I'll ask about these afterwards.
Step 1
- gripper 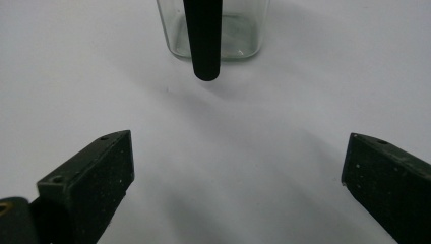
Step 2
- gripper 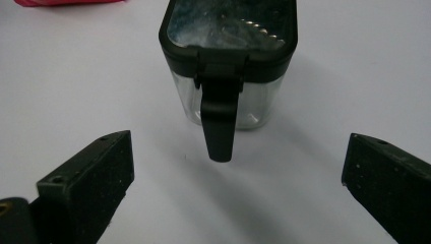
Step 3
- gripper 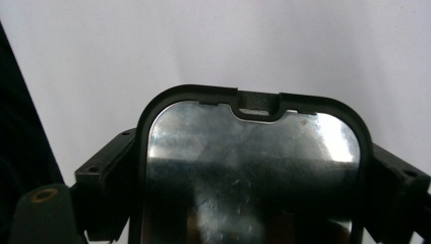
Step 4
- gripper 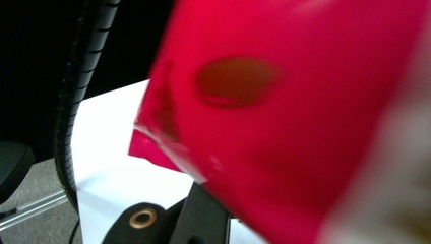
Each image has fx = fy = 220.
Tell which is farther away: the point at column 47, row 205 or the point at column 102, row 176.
the point at column 47, row 205

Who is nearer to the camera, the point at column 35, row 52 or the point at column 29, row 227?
the point at column 35, row 52

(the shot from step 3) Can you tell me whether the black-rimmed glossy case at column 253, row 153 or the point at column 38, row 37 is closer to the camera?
the black-rimmed glossy case at column 253, row 153

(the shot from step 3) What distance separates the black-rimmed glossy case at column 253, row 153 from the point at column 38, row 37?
7.2 inches

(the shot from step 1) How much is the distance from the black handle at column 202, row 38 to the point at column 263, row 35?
3.6 inches

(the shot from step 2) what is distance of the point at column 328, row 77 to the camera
8.0 inches

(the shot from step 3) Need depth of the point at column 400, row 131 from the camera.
6.1 inches

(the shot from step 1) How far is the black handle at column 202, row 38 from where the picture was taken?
4.4 inches

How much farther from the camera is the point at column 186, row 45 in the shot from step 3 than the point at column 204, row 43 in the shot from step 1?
1.6 inches

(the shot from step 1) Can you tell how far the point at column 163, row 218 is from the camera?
4.4 inches

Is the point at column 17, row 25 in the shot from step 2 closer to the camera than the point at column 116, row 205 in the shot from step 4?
no

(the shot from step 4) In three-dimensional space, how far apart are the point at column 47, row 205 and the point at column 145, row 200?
44.1 inches

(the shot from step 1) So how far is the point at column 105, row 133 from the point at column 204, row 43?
3.3 inches

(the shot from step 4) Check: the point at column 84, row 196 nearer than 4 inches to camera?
no

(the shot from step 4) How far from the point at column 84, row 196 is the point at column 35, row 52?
29.0 inches

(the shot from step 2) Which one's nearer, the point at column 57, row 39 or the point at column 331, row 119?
the point at column 331, row 119

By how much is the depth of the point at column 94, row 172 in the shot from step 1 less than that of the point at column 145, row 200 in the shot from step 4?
5.3 inches

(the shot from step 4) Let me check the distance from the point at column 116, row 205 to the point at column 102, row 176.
1.8 inches

